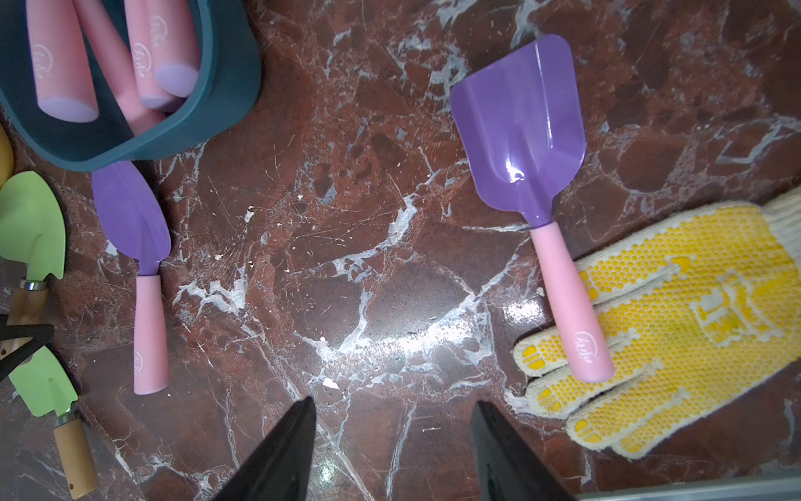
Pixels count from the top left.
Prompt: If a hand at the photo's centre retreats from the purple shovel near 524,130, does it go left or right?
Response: left

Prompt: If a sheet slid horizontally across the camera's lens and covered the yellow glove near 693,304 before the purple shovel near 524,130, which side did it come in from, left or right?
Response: right

